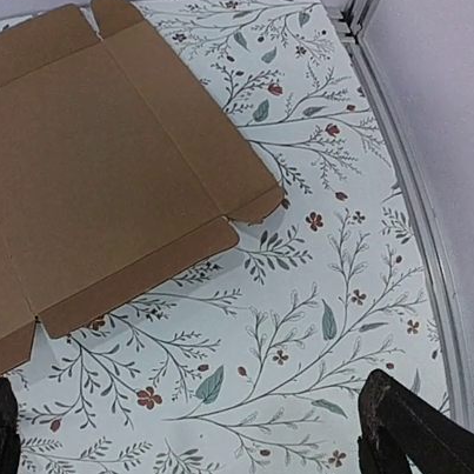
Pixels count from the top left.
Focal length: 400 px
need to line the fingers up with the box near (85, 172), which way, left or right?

left

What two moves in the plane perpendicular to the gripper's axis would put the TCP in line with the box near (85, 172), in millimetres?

left: 91, down: 45

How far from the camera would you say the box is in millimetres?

365

